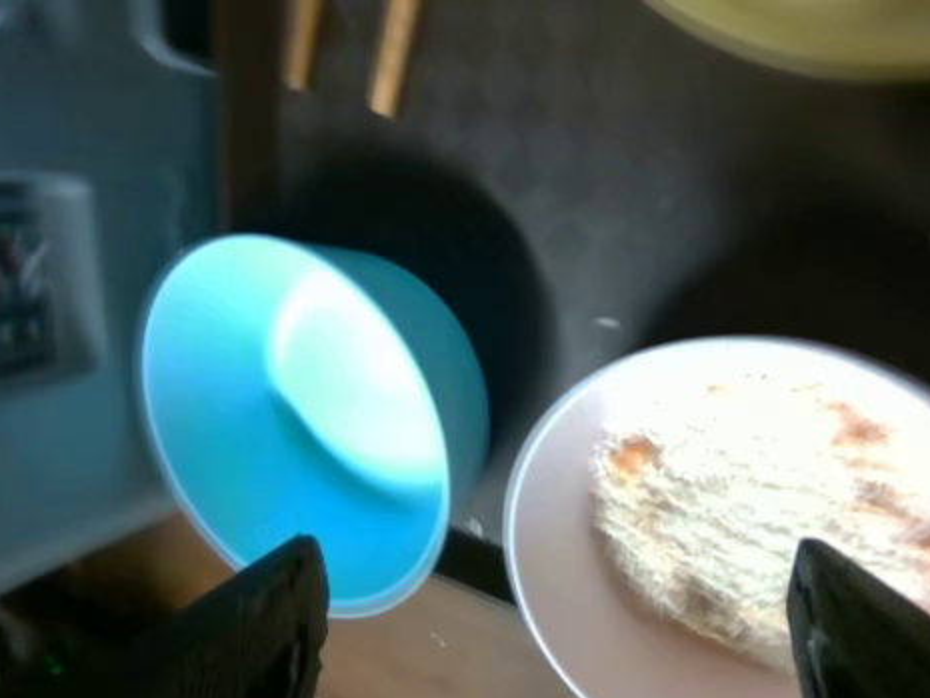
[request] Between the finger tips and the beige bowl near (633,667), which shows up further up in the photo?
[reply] the finger tips
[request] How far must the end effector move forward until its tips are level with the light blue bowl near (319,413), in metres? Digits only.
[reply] 0.14
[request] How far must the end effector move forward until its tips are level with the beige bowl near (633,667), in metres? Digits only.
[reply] 0.06
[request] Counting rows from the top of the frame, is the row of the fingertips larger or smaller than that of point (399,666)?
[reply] smaller
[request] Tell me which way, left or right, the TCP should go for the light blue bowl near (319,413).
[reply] left
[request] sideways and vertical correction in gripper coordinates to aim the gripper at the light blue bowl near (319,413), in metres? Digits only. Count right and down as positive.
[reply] (-0.09, 0.05)
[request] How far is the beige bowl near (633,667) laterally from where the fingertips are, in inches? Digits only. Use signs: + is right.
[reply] 1
